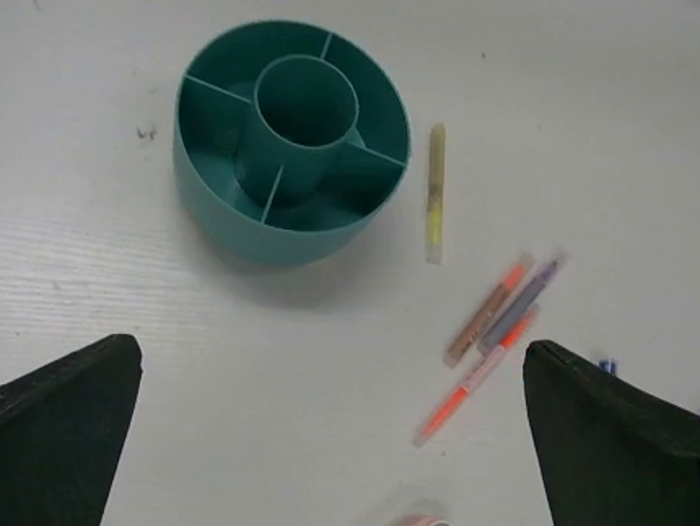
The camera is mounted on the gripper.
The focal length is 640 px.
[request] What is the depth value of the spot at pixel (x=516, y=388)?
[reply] around 487 millimeters
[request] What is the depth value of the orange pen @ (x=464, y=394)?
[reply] around 472 millimeters
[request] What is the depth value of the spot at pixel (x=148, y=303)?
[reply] around 429 millimeters
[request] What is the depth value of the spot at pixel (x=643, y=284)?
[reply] around 553 millimeters
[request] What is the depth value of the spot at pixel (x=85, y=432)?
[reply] around 121 millimeters
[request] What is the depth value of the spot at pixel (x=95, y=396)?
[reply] around 125 millimeters
